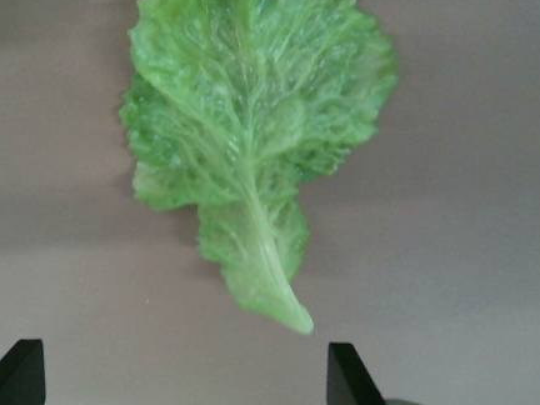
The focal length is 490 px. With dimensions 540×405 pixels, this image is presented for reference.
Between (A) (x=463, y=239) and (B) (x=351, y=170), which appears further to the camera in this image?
(A) (x=463, y=239)

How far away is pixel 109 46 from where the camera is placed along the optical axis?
0.193 meters

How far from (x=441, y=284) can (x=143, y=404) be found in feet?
0.716

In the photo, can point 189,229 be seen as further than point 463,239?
No

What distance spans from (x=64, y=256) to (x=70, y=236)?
0.015 metres

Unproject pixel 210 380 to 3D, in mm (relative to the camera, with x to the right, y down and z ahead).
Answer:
(-41, 122, 336)

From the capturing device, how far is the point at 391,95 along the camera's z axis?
227 millimetres

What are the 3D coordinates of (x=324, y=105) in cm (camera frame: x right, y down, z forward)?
(2.3, -4.1, 20.7)

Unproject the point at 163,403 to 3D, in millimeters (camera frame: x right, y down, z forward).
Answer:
(-76, 143, 344)

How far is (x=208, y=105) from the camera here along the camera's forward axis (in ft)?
0.625

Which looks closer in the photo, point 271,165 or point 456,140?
point 271,165

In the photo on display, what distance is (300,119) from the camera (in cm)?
20.4

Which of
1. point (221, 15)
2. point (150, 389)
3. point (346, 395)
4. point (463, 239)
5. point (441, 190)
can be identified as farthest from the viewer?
point (150, 389)

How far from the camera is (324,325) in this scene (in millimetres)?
318

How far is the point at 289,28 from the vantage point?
0.188 metres

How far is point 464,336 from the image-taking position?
34.3 cm

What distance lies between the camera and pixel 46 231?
0.242 m

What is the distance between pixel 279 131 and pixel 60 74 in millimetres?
96

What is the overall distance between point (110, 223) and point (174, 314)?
7.8cm

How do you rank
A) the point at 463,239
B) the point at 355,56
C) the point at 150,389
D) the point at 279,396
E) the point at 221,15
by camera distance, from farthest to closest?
the point at 279,396 > the point at 150,389 > the point at 463,239 > the point at 355,56 > the point at 221,15

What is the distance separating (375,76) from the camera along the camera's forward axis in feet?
0.688

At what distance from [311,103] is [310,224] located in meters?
0.081
